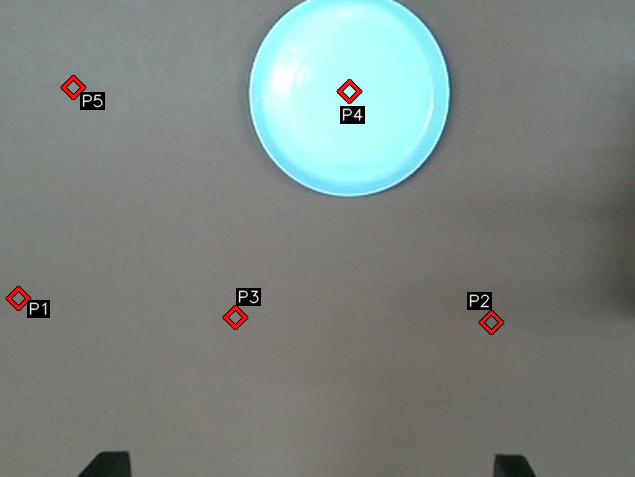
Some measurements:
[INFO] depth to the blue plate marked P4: 58.1 cm.
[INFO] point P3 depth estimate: 64.1 cm.
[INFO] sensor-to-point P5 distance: 61.3 cm.
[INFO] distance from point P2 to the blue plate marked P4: 27.1 cm.
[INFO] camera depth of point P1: 65.9 cm.
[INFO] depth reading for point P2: 61.8 cm.
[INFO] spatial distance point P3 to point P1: 23.1 cm.
